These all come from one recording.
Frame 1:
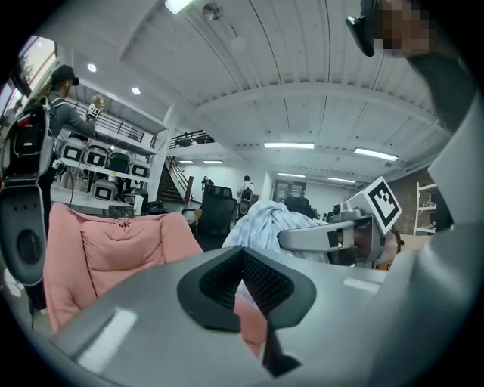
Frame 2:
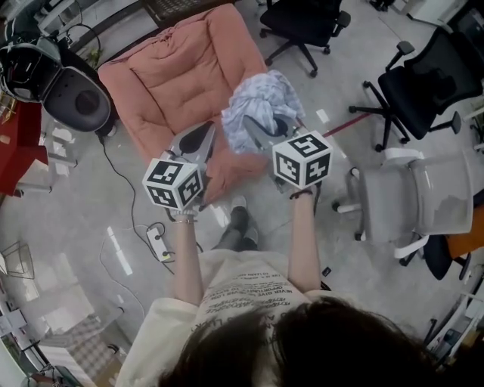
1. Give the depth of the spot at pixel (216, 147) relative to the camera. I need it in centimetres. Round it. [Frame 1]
452
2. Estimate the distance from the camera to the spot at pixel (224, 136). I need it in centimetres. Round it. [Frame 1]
351
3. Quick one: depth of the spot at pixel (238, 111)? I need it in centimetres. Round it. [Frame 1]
232
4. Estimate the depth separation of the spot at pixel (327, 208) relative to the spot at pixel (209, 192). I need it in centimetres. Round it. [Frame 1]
272
